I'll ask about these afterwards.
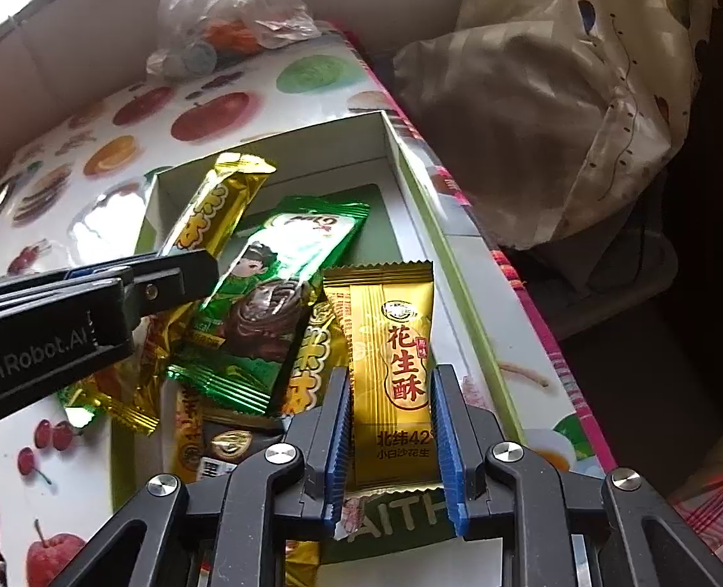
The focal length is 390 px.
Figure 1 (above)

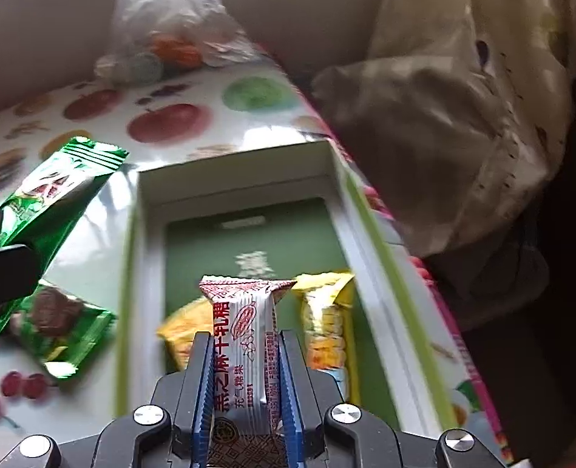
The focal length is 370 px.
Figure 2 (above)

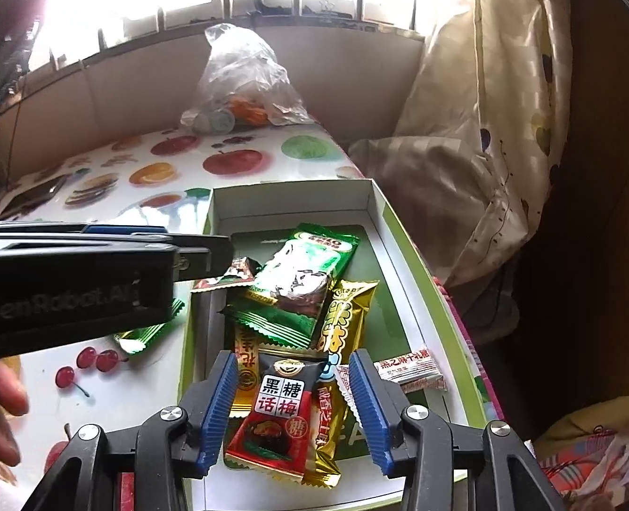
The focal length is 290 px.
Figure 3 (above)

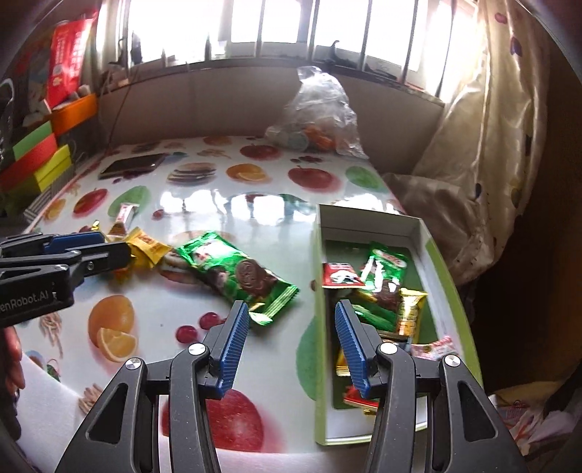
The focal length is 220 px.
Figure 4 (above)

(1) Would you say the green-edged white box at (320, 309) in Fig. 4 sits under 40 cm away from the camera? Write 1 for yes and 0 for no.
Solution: 1
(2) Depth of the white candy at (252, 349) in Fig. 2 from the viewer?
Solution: 10.8 cm
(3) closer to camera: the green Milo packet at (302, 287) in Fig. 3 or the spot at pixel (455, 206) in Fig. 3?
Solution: the green Milo packet at (302, 287) in Fig. 3
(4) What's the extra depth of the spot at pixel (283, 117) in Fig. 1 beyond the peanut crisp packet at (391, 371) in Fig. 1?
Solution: 18.4 cm
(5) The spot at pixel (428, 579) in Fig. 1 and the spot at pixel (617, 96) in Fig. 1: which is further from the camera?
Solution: the spot at pixel (617, 96) in Fig. 1
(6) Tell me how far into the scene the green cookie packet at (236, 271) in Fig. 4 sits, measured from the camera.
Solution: 20.8 cm
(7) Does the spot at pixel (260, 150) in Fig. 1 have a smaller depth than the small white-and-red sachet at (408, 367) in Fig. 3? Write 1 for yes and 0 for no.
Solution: 0
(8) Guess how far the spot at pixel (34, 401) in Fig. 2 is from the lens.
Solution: 17.1 cm
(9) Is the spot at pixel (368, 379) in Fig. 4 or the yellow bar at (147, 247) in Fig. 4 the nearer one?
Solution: the spot at pixel (368, 379) in Fig. 4
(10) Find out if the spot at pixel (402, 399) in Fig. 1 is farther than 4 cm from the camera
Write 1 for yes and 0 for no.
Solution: 1
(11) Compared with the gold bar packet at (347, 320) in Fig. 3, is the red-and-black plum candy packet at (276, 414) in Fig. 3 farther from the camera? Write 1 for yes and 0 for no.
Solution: 0
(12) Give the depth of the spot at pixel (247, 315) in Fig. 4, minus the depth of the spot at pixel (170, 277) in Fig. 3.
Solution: 5.3 cm
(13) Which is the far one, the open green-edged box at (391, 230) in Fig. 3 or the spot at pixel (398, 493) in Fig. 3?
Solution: the open green-edged box at (391, 230) in Fig. 3
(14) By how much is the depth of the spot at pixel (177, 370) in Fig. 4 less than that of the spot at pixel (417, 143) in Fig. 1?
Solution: 18.9 cm
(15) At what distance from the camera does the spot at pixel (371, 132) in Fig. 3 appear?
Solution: 64.2 cm
